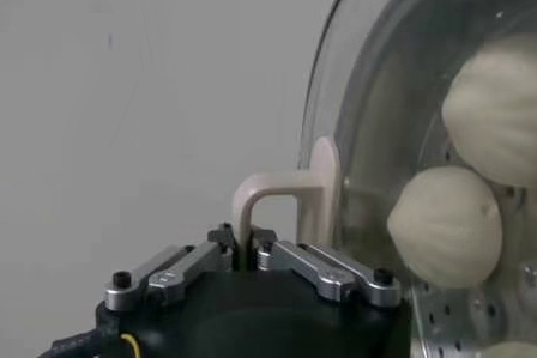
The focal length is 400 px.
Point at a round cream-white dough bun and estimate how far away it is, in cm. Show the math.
Pixel: (520, 108)
Edges: (520, 34), (520, 186)
Size in pixels = 186 − 34 = 152 px
Actual size ≈ 7.1 cm
Distance = focal length × actual size / size in pixels = 400 × 7.1 / 152 = 18.7 cm
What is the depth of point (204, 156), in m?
0.504
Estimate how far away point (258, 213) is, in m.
0.514
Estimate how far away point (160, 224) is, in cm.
51.2
